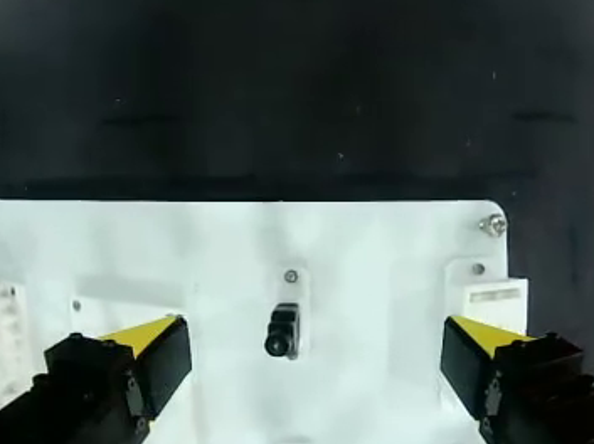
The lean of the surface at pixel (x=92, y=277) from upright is 89 degrees.
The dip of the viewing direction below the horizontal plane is 83 degrees.
